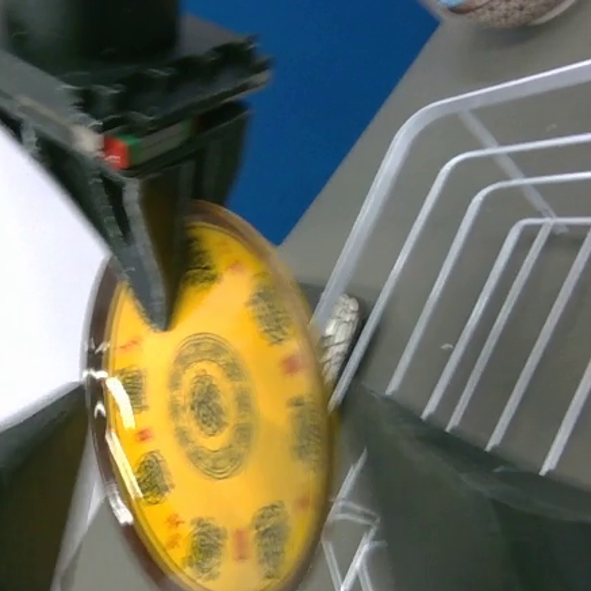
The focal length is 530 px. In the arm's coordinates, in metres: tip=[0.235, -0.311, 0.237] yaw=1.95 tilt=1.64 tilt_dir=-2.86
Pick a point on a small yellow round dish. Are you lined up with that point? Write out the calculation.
Small yellow round dish: pixel (214, 426)
Where the gripper would land if lowered straight down: (301, 430)
Error right in the picture ≈ -0.041 m
Error up in the picture ≈ 0.024 m
Picture right, in the arm's axes = (cos(yaw), sin(yaw)) = (cos(1.95), sin(1.95)) = (-0.370, 0.929)
Picture up, in the arm's axes = (-sin(yaw), cos(yaw)) = (-0.929, -0.370)
Move = error right · picture right + error up · picture up = -0.041 · (-0.370, 0.929) + 0.024 · (-0.929, -0.370) = (-0.007, -0.047) m
Target = tip + move = (0.235, -0.311) + (-0.007, -0.047) = (0.228, -0.358) m
Length of the move = √((-0.007)² + (-0.047)²) = 0.048 m
Lined up (within 0.02 m)? 0.048 ≥ 0.02, so no
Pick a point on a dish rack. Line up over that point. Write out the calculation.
Dish rack: pixel (526, 222)
Where the gripper would land if lowered straight down: (301, 430)
Error right in the picture ≈ 0.060 m
Error up in the picture ≈ 0.208 m
Picture right, in the arm's axes = (cos(yaw), sin(yaw)) = (cos(1.95), sin(1.95)) = (-0.370, 0.929)
Picture up, in the arm's axes = (-sin(yaw), cos(yaw)) = (-0.929, -0.370)
Move = error right · picture right + error up · picture up = 0.060 · (-0.370, 0.929) + 0.208 · (-0.929, -0.370) = (-0.215, -0.021) m
Target = tip + move = (0.235, -0.311) + (-0.215, -0.021) = (0.020, -0.332) m
Length of the move = √((-0.215)² + (-0.021)²) = 0.216 m
Already lined up (within 0.02 m)? 0.216 ≥ 0.02, so no
